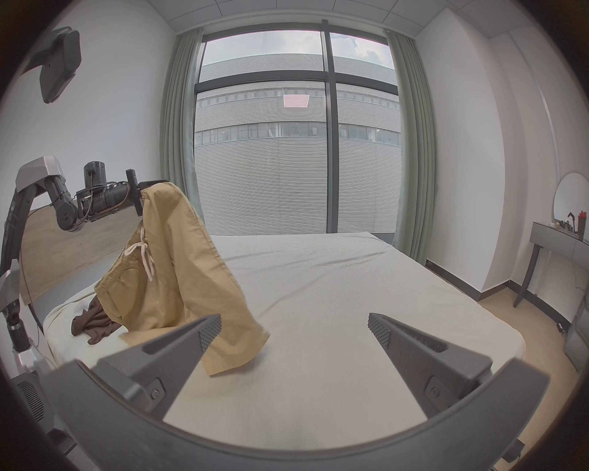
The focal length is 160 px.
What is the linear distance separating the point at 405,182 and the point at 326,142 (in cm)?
87.2

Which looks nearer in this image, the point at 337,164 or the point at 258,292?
the point at 258,292

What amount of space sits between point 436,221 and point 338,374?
1.80 m

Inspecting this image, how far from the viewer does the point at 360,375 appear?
0.27 m

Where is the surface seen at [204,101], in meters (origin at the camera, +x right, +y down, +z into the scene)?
(-0.938, -1.420, 1.216)

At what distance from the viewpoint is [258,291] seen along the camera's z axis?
2.029 feet

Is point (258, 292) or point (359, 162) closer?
point (258, 292)

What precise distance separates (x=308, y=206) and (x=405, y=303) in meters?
1.25

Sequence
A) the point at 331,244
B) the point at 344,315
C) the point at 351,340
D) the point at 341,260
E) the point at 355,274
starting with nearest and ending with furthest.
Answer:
the point at 351,340, the point at 344,315, the point at 355,274, the point at 341,260, the point at 331,244

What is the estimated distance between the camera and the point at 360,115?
1261 mm

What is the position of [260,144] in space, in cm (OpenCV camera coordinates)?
(-32.2, -88.0, 139.3)

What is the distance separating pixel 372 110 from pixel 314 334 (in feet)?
6.27

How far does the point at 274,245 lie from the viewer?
46.66 inches

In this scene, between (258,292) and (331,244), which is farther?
(331,244)

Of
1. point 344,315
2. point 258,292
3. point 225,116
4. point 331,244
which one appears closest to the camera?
point 344,315

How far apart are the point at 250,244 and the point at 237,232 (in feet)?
1.56

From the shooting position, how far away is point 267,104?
1.29 metres

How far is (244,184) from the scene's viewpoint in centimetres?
147.8

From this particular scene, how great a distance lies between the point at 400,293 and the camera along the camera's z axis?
1.812 feet

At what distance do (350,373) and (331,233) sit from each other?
1.25 meters

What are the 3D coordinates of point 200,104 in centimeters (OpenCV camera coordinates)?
(-98.9, -139.1, 121.8)

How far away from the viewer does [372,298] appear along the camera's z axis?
545 millimetres

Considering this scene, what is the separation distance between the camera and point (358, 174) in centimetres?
140.6
